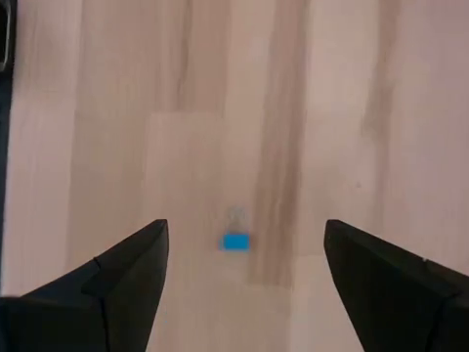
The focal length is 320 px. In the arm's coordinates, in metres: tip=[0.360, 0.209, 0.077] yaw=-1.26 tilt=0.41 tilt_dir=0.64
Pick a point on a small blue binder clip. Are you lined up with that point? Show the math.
Small blue binder clip: pixel (234, 241)
Going straight down, the gripper lands at: (251, 211)
Offset right in the picture ≈ -0.010 m
Offset up in the picture ≈ -0.018 m
Picture right, in the arm's axes = (cos(yaw), sin(yaw)) = (cos(-1.26), sin(-1.26)) = (0.306, -0.952)
Picture up, in the arm's axes = (-sin(yaw), cos(yaw)) = (0.952, 0.306)
Move = offset right × picture right + offset up × picture up = -0.010 × (0.306, -0.952) + (-0.018) × (0.952, 0.306) = (-0.020, 0.004) m
Target = tip + move = (0.360, 0.209) + (-0.020, 0.004) = (0.340, 0.213) m
Length of the move = √((-0.020)² + 0.004²) = 0.02040 m
Lined up (within 0.02 m)? 0.02040 ≥ 0.02, so no
